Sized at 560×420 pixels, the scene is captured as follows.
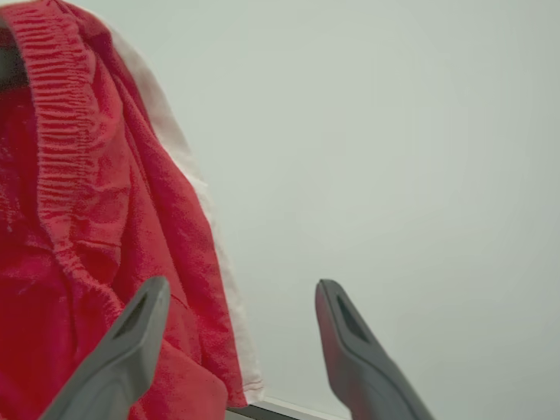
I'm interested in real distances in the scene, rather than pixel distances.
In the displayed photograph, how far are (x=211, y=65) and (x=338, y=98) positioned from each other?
246 millimetres

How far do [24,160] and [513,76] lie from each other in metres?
0.56

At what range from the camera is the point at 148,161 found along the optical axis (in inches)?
7.25

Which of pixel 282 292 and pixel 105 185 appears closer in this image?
pixel 105 185

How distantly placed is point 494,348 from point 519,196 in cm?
23.5

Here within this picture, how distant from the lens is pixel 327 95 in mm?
623

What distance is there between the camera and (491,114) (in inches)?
20.96

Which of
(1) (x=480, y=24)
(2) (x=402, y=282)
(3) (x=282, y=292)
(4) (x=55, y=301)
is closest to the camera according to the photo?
(4) (x=55, y=301)

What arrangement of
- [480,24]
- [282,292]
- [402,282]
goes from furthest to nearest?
[282,292] → [402,282] → [480,24]

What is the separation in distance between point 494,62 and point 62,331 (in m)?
0.57

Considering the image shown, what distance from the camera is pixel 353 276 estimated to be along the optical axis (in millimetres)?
655

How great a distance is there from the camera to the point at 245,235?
73.8 cm

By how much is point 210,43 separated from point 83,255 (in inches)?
25.10

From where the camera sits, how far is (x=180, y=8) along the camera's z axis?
71.2 cm

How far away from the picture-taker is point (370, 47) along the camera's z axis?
58.5 centimetres

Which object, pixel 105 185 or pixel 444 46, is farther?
pixel 444 46

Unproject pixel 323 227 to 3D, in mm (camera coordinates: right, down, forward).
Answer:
(75, 32, 665)

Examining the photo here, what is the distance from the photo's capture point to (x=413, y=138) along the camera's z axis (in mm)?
579

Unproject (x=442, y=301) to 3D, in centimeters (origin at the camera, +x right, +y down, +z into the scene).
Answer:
(25.6, 14.6, 59.8)

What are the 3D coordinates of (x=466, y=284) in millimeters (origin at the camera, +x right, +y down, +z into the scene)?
(282, 114, 579)

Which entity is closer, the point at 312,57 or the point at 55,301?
the point at 55,301

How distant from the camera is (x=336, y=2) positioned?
595 millimetres

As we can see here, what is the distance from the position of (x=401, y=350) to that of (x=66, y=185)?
0.63 metres
